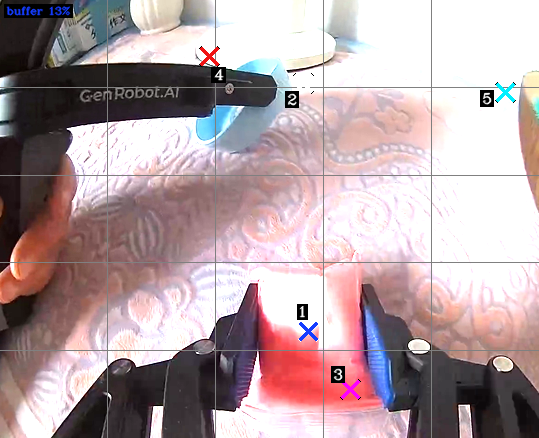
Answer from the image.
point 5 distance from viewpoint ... 25 centimetres
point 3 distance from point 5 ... 39 centimetres
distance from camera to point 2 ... 23 centimetres
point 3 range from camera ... 8 centimetres
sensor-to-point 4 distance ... 24 centimetres
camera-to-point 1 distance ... 9 centimetres
